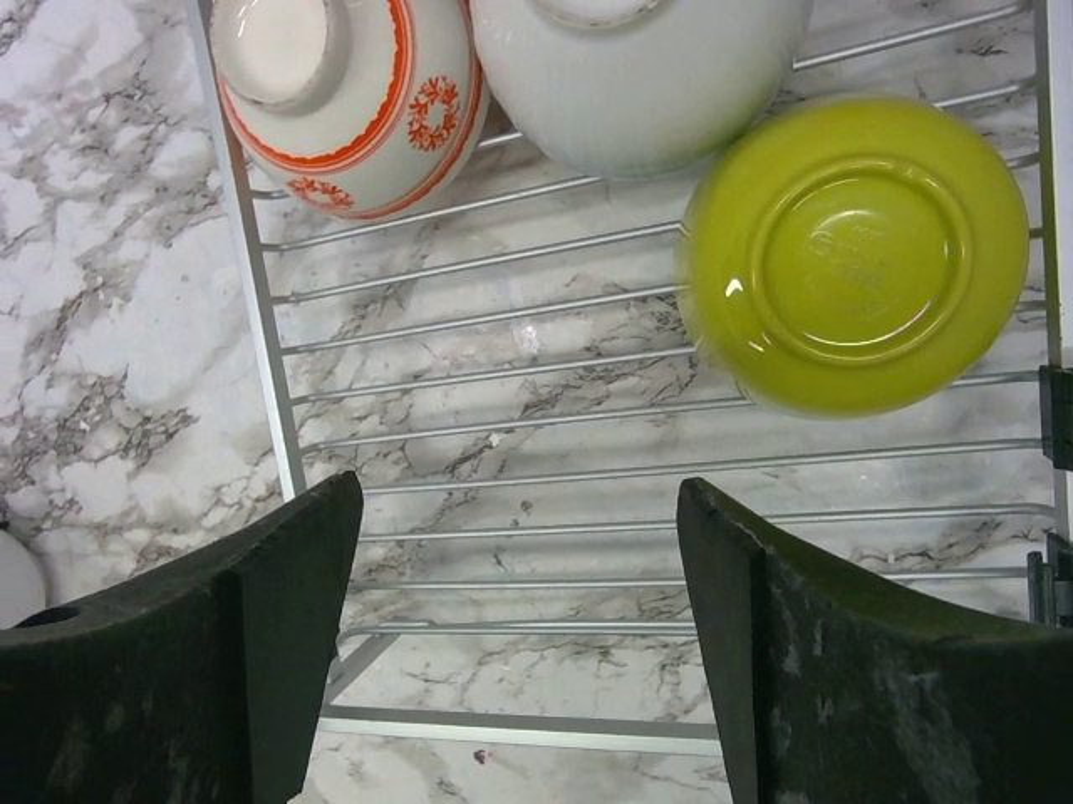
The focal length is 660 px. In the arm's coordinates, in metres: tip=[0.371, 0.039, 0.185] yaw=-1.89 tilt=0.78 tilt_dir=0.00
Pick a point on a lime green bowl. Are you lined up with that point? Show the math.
Lime green bowl: at (855, 252)
Going straight down, the gripper lands at: (638, 399)
Error right in the image ≈ 0.078 m
Error up in the image ≈ 0.056 m
Image right, in the arm's axes = (cos(yaw), sin(yaw)) = (cos(-1.89), sin(-1.89)) = (-0.314, -0.949)
Image up, in the arm's axes = (-sin(yaw), cos(yaw)) = (0.949, -0.314)
Move = error right * image right + error up * image up = 0.078 * (-0.314, -0.949) + 0.056 * (0.949, -0.314) = (0.029, -0.092) m
Target = tip + move = (0.371, 0.039) + (0.029, -0.092) = (0.400, -0.053) m
Distance to move = sqrt(0.029^2 + (-0.092)^2) = 0.096 m
Lined up (within 0.02 m)? 0.096 >= 0.02, so no
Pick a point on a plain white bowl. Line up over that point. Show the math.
Plain white bowl: at (637, 67)
Going straight down, the gripper lands at: (638, 399)
Error right in the image ≈ 0.017 m
Error up in the image ≈ 0.111 m
Image right, in the arm's axes = (cos(yaw), sin(yaw)) = (cos(-1.89), sin(-1.89)) = (-0.314, -0.949)
Image up, in the arm's axes = (-sin(yaw), cos(yaw)) = (0.949, -0.314)
Move = error right * image right + error up * image up = 0.017 * (-0.314, -0.949) + 0.111 * (0.949, -0.314) = (0.100, -0.051) m
Target = tip + move = (0.371, 0.039) + (0.100, -0.051) = (0.471, -0.012) m
Distance to move = sqrt(0.100^2 + (-0.051)^2) = 0.112 m
Already lined up (within 0.02 m)? 0.112 >= 0.02, so no
